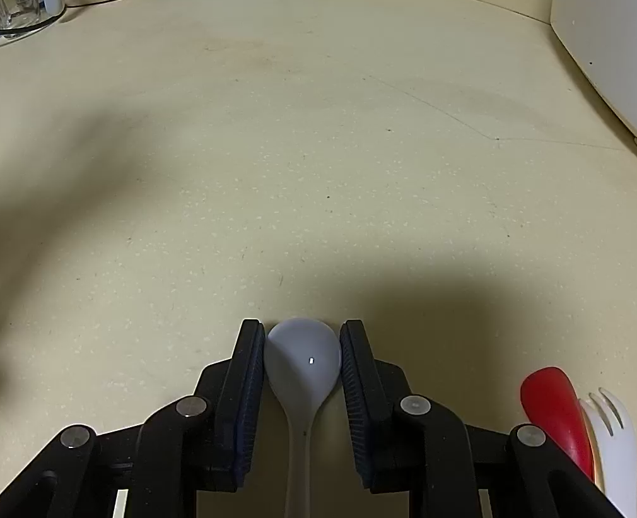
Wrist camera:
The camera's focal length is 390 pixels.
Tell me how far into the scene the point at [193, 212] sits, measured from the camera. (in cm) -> 17.0
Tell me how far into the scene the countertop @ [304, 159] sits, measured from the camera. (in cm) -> 19.2
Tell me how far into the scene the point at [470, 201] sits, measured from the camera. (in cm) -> 17.9
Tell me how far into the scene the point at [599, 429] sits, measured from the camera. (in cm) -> 11.4
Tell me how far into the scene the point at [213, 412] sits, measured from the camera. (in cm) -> 7.8
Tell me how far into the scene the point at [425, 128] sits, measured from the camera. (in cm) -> 21.2
